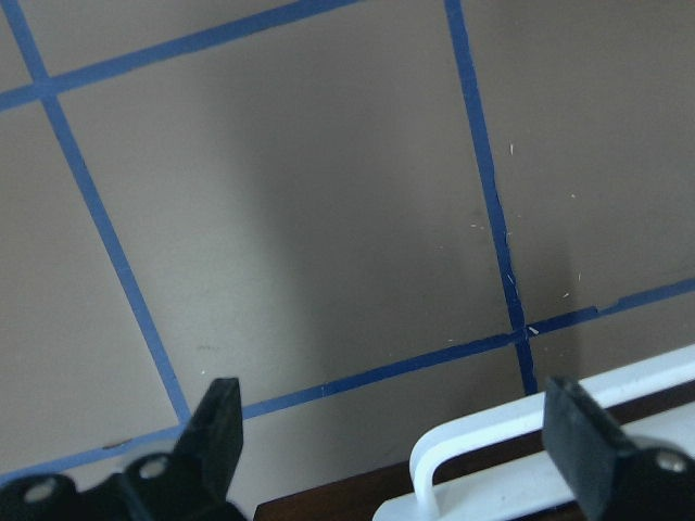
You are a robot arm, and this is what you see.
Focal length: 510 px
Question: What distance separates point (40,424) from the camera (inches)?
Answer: about 13.8 in

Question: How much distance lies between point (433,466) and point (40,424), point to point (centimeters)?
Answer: about 29.5 cm

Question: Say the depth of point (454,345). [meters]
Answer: about 0.348 m

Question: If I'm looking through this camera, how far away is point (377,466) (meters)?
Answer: about 0.369 m

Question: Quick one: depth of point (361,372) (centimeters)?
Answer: about 35.1 cm

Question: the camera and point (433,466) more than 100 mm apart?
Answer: yes

